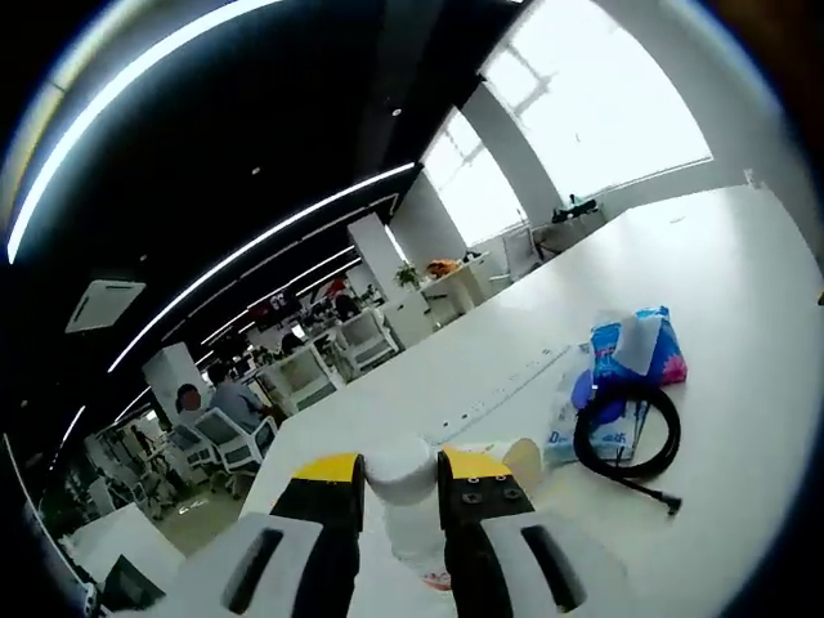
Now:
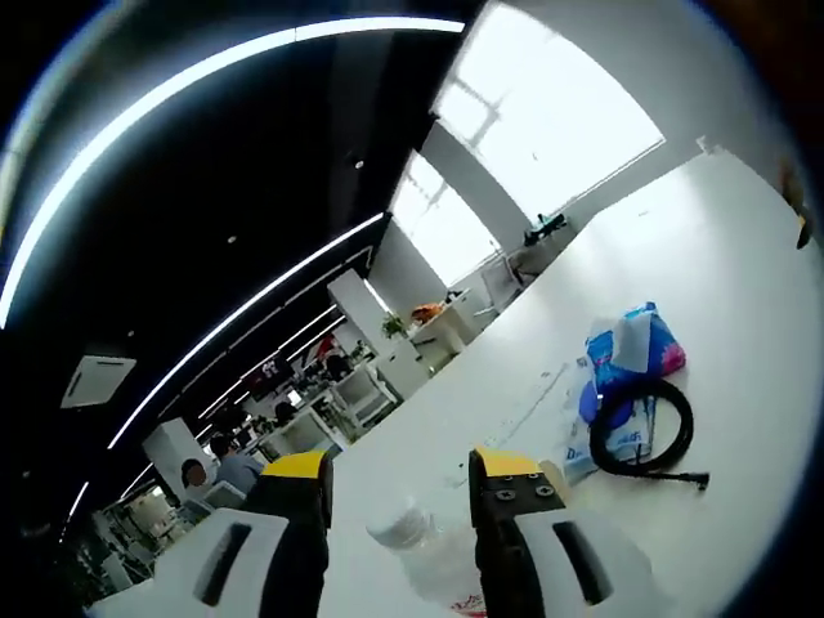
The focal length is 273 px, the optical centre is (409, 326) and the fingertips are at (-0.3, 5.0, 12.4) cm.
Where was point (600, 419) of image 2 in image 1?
[590, 410]
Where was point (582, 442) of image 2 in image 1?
[568, 428]
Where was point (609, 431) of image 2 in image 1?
[596, 425]
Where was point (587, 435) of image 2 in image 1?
[574, 423]
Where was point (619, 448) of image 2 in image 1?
[602, 445]
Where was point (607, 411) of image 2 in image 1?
[598, 404]
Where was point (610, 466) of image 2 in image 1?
[590, 462]
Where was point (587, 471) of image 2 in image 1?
[567, 460]
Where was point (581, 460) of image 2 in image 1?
[563, 446]
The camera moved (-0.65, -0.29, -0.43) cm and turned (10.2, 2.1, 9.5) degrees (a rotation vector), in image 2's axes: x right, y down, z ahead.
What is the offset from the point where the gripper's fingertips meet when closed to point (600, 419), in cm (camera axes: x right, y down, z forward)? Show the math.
Same point in image 1: (590, 410)
Lens distortion: too large to triangulate
Estimated depth ≈ 24.1 cm
Right of the camera ≈ 21.8 cm
Down from the camera ≈ 10.5 cm
Offset = (right, down, depth) − fingertips = (21.8, 10.5, 24.1) − (-0.3, 5.0, 12.4) = (22.1, 5.5, 11.7) cm
If I closed now, would that point be between the fingertips? no
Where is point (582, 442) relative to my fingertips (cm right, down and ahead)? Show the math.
Same point in image 1: (568, 428)
Lens distortion: too large to triangulate
Estimated depth ≈ 24.7 cm
Right of the camera ≈ 20.0 cm
Down from the camera ≈ 13.3 cm
Offset = (right, down, depth) − fingertips = (20.0, 13.3, 24.7) − (-0.3, 5.0, 12.4) = (20.3, 8.3, 12.3) cm
If I closed now, would that point be between the fingertips? no
